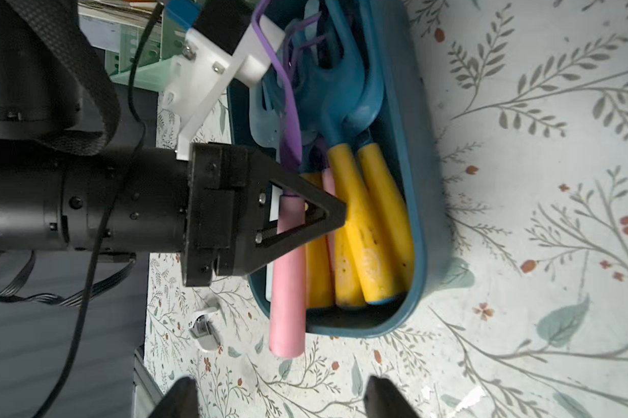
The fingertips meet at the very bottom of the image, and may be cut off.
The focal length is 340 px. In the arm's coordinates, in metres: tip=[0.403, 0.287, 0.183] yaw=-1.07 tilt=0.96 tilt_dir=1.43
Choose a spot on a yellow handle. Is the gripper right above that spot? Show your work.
Yellow handle: at (380, 280)
Going straight down, the gripper lands at: (502, 301)
Offset right in the image ≈ -0.055 m
Offset up in the image ≈ 0.010 m
Image right, in the arm's axes = (cos(yaw), sin(yaw)) = (cos(-1.07), sin(-1.07)) = (0.480, -0.877)
Image up, in the arm's axes = (-sin(yaw), cos(yaw)) = (0.877, 0.480)
Move = offset right × image right + offset up × image up = -0.055 × (0.480, -0.877) + 0.010 × (0.877, 0.480) = (-0.018, 0.053) m
Goal = tip + move = (0.403, 0.287) + (-0.018, 0.053) = (0.385, 0.340) m
Length of the move = √((-0.018)² + 0.053²) = 0.056 m
Lined up (within 0.02 m)? 0.056 ≥ 0.02, so no
